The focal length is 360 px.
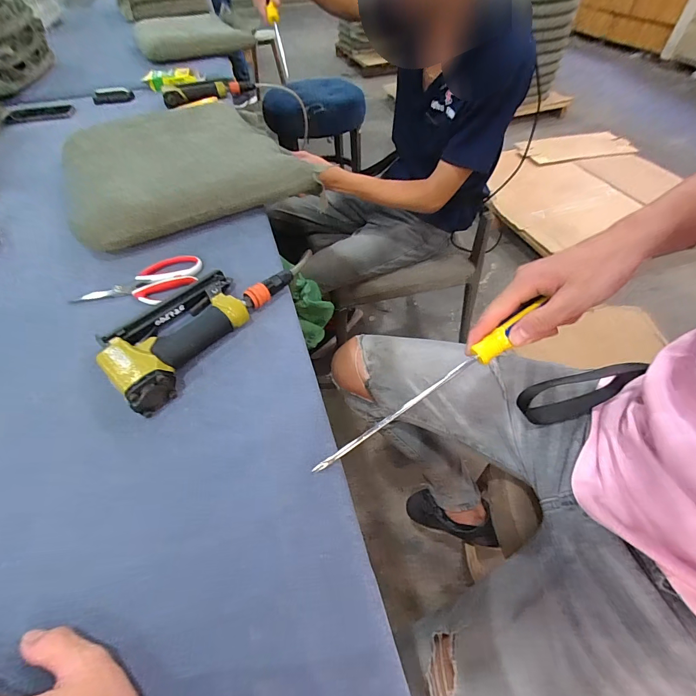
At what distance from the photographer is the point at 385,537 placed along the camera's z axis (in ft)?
3.229

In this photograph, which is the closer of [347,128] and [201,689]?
[201,689]

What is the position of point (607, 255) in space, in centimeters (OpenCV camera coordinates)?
(22.0, -7.8, 30.6)

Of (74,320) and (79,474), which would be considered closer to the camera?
(79,474)

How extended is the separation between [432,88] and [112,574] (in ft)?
3.063

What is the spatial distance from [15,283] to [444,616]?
0.766 m

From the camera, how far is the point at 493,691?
35.7cm

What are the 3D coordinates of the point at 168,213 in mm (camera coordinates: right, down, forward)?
(-278, -208, 560)

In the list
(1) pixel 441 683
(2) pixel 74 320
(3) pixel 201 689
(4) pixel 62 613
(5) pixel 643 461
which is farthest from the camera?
(2) pixel 74 320

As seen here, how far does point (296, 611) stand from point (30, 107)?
4.862 feet

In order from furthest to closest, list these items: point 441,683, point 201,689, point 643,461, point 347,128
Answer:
point 347,128
point 441,683
point 643,461
point 201,689

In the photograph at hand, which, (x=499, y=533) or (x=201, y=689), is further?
(x=499, y=533)

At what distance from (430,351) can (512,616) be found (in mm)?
321

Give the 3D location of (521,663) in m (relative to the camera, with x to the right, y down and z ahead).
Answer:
(0.171, 0.311, 0.356)

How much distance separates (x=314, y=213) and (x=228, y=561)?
0.977 m

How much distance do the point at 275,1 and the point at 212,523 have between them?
39.96 inches

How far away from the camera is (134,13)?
1.950 m

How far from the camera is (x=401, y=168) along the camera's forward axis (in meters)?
1.013

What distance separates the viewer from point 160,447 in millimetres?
375

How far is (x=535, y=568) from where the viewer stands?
1.342ft

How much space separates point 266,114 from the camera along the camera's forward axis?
145.4 cm

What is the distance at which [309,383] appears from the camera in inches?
16.61

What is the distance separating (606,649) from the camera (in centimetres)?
33.0
